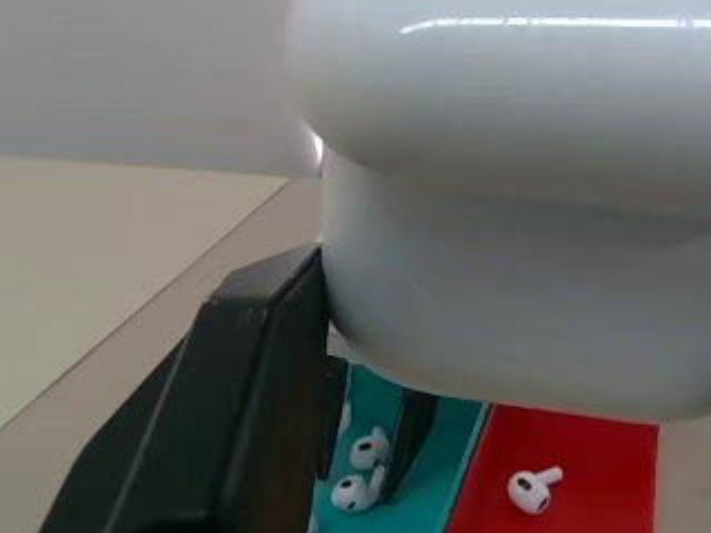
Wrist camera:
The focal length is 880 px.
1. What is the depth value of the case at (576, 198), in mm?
77 mm
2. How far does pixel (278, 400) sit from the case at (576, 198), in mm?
32 mm
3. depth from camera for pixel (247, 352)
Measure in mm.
78 mm
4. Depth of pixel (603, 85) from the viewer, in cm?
7.0 cm
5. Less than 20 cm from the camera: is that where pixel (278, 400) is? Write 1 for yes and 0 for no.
1
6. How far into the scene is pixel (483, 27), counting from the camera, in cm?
7.3 cm
